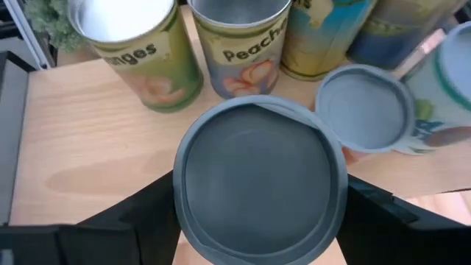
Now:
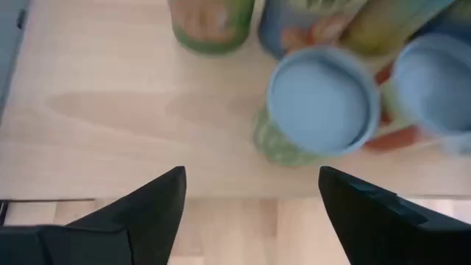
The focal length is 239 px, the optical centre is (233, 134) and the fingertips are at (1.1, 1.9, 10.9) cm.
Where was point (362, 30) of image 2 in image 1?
[295, 61]
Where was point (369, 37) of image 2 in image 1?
[302, 67]
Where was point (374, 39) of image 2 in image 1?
[307, 68]
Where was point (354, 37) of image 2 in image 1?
[291, 66]
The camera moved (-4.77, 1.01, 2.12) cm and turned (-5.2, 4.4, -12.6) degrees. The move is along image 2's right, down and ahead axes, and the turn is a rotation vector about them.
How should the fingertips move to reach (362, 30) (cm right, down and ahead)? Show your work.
Same point in image 1: (295, 61)
Lens distortion: small
With the camera's turn undone = (295, 61) rotated by (5.2, -4.4, 12.6) degrees = (294, 52)
Parallax in x = 294 - 362 = -68 px
Pixels from centre = 294 - 233 = 61 px
Depth = (focal length * move right - pixels from centre * move ahead) / parallax = (239 * (-4.77) - 61 * 2.12) / (-68) = (-1140.03 - 129.32) / (-68) = -1269.35 / (-68) = 18.7 cm
Right of the camera = (x - centre x) * depth / focal length = (362 - 233) * 18.7 / 239 = 10.1 cm
Down from the camera = (y - centre y) * depth / focal length = (30 - 134) * 18.7 / 239 = -8.1 cm
From the fingertips = (right, down, depth) - fingertips = (10.1, -8.1, 18.7) - (1.1, 1.9, 10.9) = (9.0, -10.0, 7.8) cm
Would the fingertips close on that exact spot? no
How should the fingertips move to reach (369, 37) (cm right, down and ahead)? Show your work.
Same point in image 1: (302, 67)
Lens distortion: small
With the camera's turn undone = (302, 67) rotated by (5.2, -4.4, 12.6) degrees = (299, 60)
Parallax in x = 299 - 369 = -70 px
Pixels from centre = 299 - 233 = 66 px
Depth = (focal length * move right - pixels from centre * move ahead) / parallax = (239 * (-4.77) - 66 * 2.12) / (-70) = (-1140.03 - 139.92) / (-70) = -1279.95 / (-70) = 18.3 cm
Right of the camera = (x - centre x) * depth / focal length = (369 - 233) * 18.3 / 239 = 10.4 cm
Down from the camera = (y - centre y) * depth / focal length = (37 - 134) * 18.3 / 239 = -7.4 cm
From the fingertips = (right, down, depth) - fingertips = (10.4, -7.4, 18.3) - (1.1, 1.9, 10.9) = (9.3, -9.3, 7.4) cm
Would the fingertips close on that exact spot? no
